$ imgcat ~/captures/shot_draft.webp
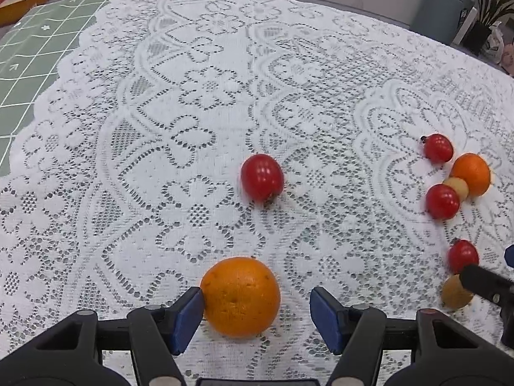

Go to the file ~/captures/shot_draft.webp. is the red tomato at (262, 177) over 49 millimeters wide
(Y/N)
N
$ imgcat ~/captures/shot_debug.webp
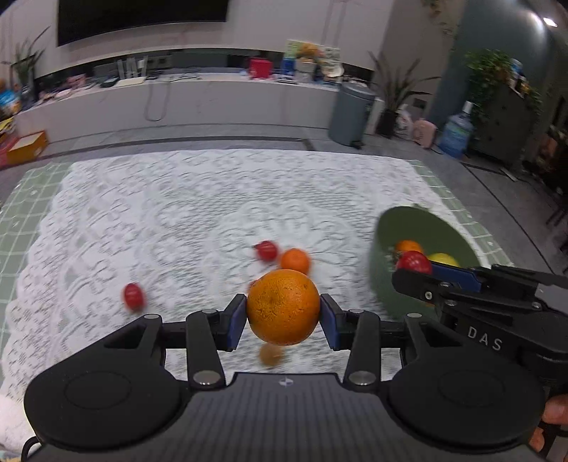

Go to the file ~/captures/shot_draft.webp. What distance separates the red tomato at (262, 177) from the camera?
Relative to the camera, the red tomato at (262, 177) sits at a depth of 211 millimeters.
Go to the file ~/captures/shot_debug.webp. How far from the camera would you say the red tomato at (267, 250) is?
The depth of the red tomato at (267, 250) is 363 millimeters.
